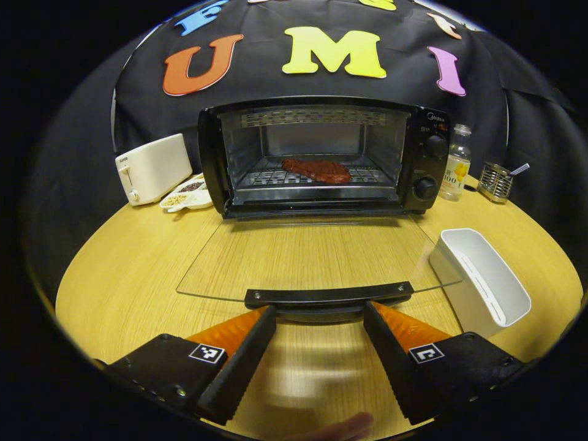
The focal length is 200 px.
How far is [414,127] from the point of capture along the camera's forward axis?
0.606ft

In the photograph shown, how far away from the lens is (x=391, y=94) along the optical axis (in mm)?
450

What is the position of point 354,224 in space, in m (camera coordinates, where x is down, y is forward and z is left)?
(0.007, 0.277, -0.088)

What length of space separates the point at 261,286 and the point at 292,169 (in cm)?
21.5

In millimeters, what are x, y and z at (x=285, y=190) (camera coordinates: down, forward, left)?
(-48, 278, 13)

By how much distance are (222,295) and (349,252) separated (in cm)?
15.7

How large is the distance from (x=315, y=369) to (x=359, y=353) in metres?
0.039

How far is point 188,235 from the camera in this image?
280 millimetres

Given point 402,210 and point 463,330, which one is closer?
point 463,330

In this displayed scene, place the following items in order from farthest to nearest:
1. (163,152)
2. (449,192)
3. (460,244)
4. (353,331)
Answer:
(163,152), (449,192), (460,244), (353,331)

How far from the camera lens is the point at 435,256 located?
0.179 m

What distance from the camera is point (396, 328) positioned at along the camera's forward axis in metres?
0.088

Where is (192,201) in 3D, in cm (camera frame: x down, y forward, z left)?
(-4.2, 35.1, 20.5)

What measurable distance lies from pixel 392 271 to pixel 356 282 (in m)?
0.048

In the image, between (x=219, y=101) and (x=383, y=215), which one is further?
(x=219, y=101)

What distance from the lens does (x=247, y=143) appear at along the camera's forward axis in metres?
0.327

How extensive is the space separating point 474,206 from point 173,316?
0.562 m

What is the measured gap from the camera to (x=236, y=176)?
29.3cm

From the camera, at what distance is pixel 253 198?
28.7 centimetres

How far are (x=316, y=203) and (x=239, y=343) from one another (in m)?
0.223

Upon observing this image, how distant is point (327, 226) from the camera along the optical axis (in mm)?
279

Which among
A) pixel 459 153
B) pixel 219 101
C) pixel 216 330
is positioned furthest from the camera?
pixel 219 101
